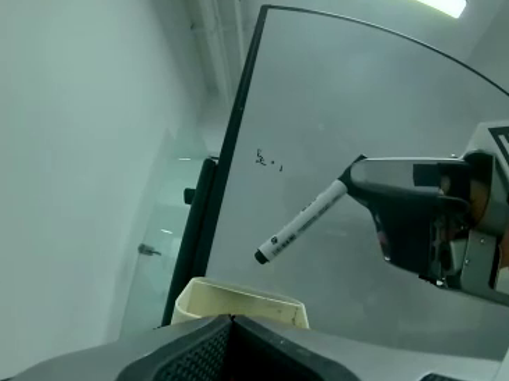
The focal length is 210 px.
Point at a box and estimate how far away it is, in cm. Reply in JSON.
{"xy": [252, 306], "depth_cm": 20.9}
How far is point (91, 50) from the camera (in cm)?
94.5
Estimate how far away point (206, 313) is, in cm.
21.3
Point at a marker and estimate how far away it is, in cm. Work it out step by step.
Position in the image: (302, 224)
Edge pixels: (257, 260), (344, 184)
Size in the image = √((344 - 257)² + (260 - 184)²) = 116 px
Physical size ≈ 11.1 cm
Distance = focal length · physical size / size in the image = 210 · 11.1 / 116 = 20.1 cm
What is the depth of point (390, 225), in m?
0.181
